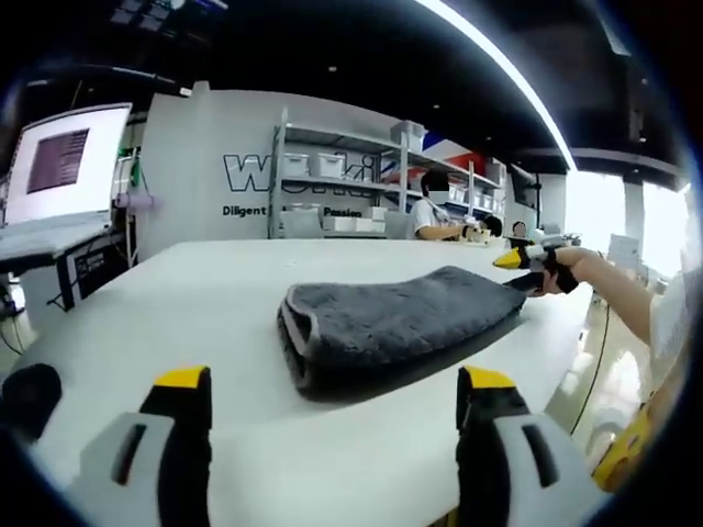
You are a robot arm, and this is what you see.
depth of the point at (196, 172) 6 ft
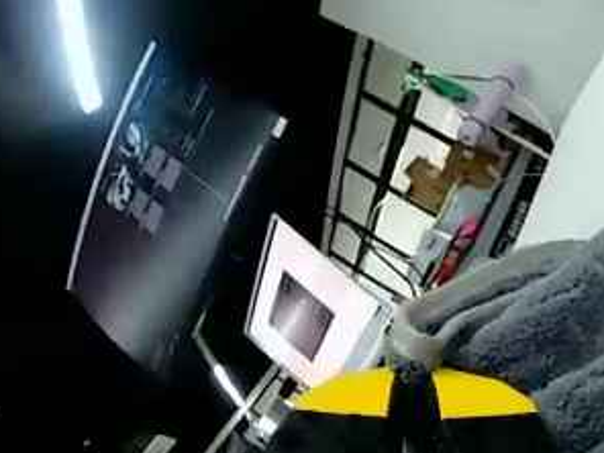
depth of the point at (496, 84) 8 ft
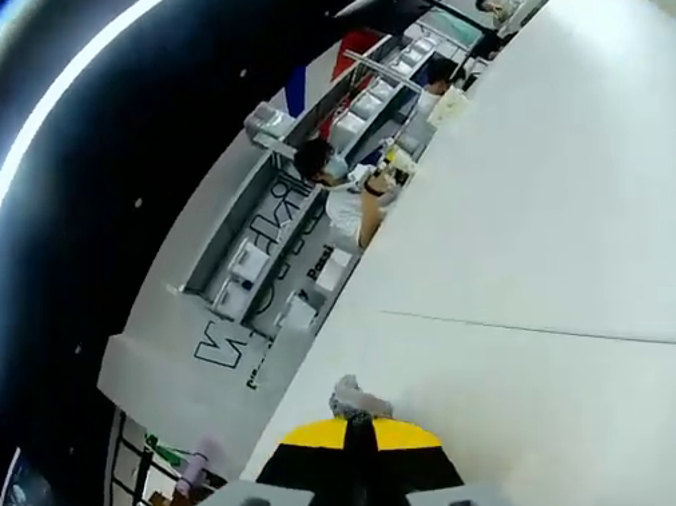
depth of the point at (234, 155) 9 ft
